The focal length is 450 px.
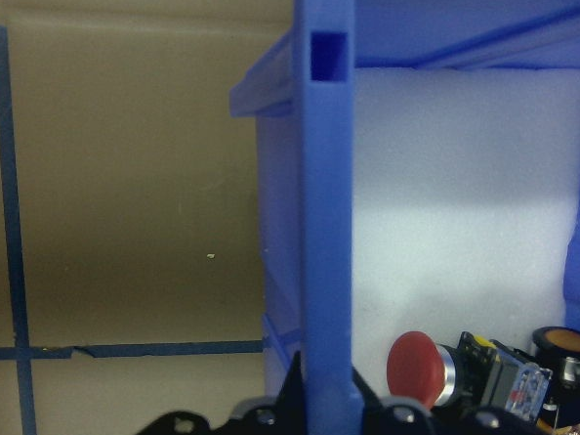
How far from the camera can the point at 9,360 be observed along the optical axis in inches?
13.33

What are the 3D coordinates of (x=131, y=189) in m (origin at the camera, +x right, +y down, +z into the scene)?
(-0.115, -0.021, 0.328)

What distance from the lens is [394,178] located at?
0.862 ft

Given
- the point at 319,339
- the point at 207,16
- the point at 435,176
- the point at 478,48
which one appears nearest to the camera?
the point at 319,339

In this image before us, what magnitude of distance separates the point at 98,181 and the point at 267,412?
0.849 ft

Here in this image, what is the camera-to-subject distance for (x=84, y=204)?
1.069 ft

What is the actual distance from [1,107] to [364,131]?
9.74 inches

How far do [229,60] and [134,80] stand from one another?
6.9 cm

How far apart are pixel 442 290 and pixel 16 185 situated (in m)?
0.30

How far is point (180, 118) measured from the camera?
324 mm

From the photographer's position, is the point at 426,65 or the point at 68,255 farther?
the point at 68,255

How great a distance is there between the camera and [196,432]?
108 mm

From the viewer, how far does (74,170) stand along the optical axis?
32.1 centimetres

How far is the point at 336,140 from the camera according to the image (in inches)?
4.22

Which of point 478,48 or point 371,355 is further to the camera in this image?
point 371,355

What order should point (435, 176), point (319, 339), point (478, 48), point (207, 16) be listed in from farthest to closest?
1. point (207, 16)
2. point (435, 176)
3. point (478, 48)
4. point (319, 339)

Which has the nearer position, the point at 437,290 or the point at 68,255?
the point at 437,290

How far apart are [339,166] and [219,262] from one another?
251 mm

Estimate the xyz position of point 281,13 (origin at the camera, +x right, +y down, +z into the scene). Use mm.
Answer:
(-6, -146, 321)

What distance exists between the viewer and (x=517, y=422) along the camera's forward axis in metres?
0.11

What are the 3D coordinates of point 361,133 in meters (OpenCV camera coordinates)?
(0.040, -0.047, 0.253)

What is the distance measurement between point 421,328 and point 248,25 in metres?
0.24

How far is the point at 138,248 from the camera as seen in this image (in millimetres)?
336
